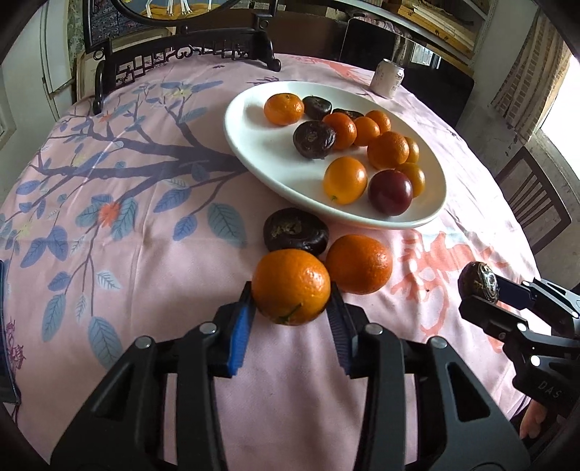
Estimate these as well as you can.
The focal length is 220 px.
<question>Sweeping upward from the bottom border of the picture, would the orange at (290, 282) be reached after the dark fruit at (389, 187)?</question>
<answer>no</answer>
<question>If the dark fruit at (389, 187) were pushed sideways until it fit snugly against the orange at (290, 282), which way would it travel in the photo, right or left?</question>
<answer>left</answer>
<question>If this photo were mirrored horizontally, would the orange at (290, 282) appear to the right or left of the dark fruit at (389, 187)?</question>
<answer>right</answer>
